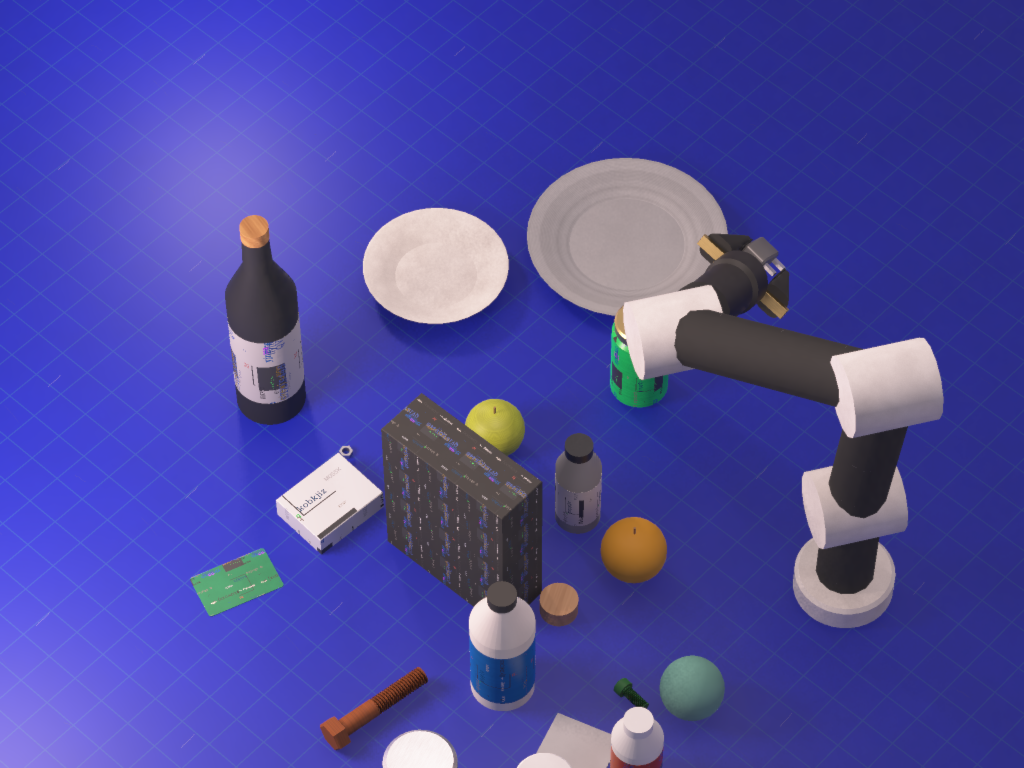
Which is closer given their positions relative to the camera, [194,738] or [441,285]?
[194,738]

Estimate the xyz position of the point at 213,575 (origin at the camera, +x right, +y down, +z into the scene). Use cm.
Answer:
(-31.6, 20.3, 369.5)

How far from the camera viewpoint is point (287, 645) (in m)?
3.65

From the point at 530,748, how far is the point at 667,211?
2.343 feet

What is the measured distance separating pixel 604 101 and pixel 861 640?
0.78 m

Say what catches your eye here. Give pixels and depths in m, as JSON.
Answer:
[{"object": "ball", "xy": [692, 688], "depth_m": 3.541}, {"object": "bolt", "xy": [371, 709], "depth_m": 3.572}]

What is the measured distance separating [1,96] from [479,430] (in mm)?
763

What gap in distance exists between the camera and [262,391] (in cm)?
375.8

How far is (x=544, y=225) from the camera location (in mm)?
3950

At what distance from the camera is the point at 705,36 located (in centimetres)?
413.3

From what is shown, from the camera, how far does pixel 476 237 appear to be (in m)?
3.94

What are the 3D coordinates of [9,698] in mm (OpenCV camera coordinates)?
(-519, 325, 3609)

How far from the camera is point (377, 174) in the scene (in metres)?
4.01

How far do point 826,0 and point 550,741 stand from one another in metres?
1.07

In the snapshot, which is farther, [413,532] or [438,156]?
[438,156]

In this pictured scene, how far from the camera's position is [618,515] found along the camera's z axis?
3738 millimetres

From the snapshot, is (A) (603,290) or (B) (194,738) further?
(A) (603,290)

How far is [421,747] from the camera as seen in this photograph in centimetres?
344.7
